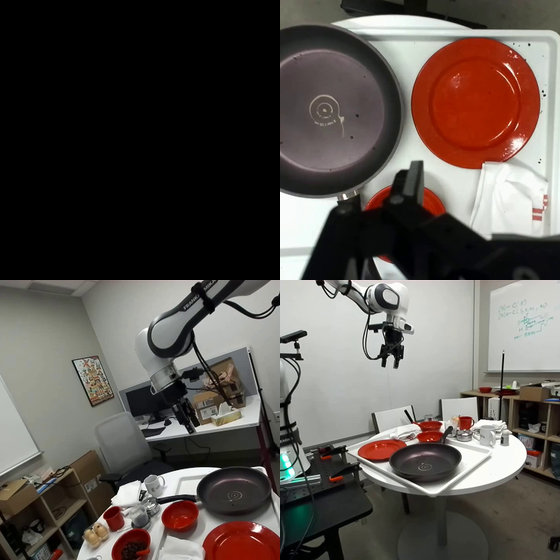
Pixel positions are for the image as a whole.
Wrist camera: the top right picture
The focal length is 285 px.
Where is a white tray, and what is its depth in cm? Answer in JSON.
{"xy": [283, 227], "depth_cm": 58.1}
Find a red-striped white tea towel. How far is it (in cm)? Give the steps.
Pixel: (512, 200)
Edge pixels: (476, 196), (547, 206)
Apparent size = sqrt((547 - 476)**2 + (206 - 196)**2) = 72 px
Real size ~ 15.4 cm
Distance = focal length * real size / apparent size = 285 * 15.4 / 72 = 61.0 cm
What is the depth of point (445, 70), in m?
0.553
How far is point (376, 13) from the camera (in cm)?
118.8
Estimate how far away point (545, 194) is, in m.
0.606
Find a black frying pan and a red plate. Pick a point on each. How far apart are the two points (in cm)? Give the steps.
Black frying pan: pixel (322, 109), depth ~ 55.3 cm
Red plate: pixel (475, 102), depth ~ 57.0 cm
Gap across the image ~ 30.0 cm
Depth gap = 57.0 - 55.3 = 1.7 cm
Straight-line distance = sqrt(gap across the image**2 + depth gap**2) = sqrt(30.0**2 + 1.7**2) = 30.0 cm
